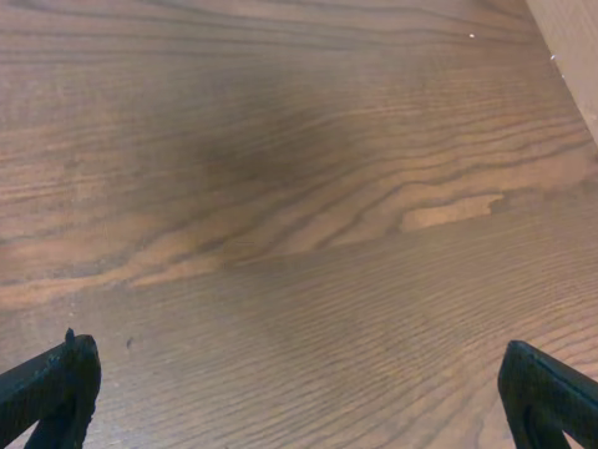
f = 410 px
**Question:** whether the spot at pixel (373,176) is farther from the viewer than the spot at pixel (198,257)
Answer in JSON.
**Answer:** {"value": true}

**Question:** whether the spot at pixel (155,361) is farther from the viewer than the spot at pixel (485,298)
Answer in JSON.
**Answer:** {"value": false}

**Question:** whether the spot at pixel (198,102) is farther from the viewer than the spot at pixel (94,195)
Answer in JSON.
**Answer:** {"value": true}

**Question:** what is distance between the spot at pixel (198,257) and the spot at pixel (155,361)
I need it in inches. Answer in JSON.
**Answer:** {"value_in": 3.0}

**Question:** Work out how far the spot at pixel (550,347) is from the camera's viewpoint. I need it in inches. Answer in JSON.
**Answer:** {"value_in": 13.9}

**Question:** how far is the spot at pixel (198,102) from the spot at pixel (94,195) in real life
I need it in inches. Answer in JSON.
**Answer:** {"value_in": 4.5}

